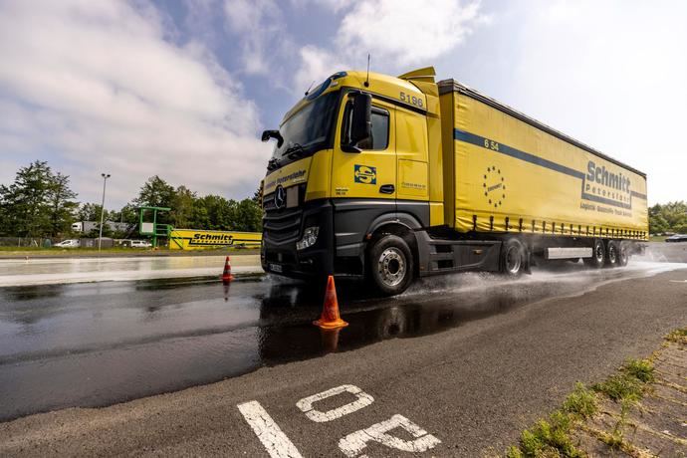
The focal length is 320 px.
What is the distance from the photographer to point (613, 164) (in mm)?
12383

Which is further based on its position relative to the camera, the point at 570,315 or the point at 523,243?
the point at 523,243

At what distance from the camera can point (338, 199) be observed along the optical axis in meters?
4.80

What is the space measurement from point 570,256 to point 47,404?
11.6 metres

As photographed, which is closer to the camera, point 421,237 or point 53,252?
point 421,237

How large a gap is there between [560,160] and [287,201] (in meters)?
8.37

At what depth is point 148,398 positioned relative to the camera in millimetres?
2098

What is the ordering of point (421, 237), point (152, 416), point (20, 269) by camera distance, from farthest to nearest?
point (20, 269) → point (421, 237) → point (152, 416)

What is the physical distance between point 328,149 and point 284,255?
1903 mm

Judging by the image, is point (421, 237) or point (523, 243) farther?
point (523, 243)

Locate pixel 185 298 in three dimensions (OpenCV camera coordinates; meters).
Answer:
(-2.66, 1.17, 5.37)

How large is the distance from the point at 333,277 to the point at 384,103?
3.14m

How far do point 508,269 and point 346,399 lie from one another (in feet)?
22.8

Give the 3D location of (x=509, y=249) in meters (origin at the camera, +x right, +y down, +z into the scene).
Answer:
(4.04, 0.50, 7.76)

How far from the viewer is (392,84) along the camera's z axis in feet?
18.6

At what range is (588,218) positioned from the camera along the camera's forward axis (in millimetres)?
10320

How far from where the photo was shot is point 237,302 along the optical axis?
202 inches

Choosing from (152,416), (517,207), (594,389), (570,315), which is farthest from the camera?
(517,207)

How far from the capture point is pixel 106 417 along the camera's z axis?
1.88m

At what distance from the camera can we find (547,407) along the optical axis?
2016 millimetres

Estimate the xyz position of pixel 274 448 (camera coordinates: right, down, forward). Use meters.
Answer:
(-0.34, 1.09, 1.58)

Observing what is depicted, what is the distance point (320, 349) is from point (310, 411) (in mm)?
1126

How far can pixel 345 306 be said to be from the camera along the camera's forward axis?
197 inches
